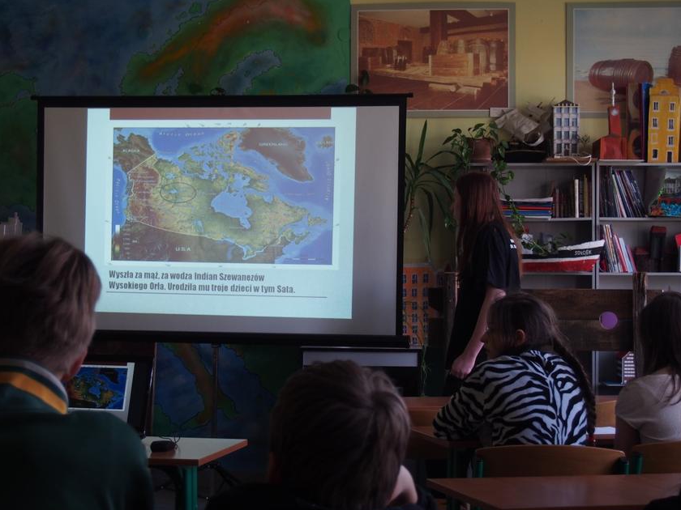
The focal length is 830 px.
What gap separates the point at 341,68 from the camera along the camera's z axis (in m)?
5.29

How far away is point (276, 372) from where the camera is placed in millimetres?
5323

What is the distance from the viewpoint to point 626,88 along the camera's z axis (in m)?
5.18

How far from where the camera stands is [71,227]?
4189mm

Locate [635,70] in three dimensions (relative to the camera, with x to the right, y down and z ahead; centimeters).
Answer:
(184, -115, 518)

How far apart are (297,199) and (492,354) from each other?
165cm

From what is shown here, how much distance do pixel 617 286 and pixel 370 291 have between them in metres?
2.00

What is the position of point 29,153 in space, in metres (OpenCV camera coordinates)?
(-2.03, -0.66, 5.44)

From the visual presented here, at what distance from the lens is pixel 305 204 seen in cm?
400

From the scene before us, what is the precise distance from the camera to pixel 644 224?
520cm

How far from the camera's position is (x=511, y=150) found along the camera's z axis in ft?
16.7

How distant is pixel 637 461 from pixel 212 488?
2655mm

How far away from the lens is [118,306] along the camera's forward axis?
4118 mm

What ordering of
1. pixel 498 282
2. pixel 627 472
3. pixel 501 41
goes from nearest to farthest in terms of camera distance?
pixel 627 472
pixel 498 282
pixel 501 41

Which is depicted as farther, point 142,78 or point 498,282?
point 142,78

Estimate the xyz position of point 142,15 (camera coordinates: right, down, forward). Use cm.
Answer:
(-129, -156, 540)

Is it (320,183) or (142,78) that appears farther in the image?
(142,78)

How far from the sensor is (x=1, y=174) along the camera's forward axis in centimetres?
547

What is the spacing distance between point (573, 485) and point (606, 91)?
3800mm

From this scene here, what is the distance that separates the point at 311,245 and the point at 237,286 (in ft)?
1.36

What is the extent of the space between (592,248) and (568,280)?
0.38 m

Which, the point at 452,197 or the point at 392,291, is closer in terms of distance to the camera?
the point at 392,291

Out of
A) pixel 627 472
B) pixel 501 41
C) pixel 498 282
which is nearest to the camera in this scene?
pixel 627 472
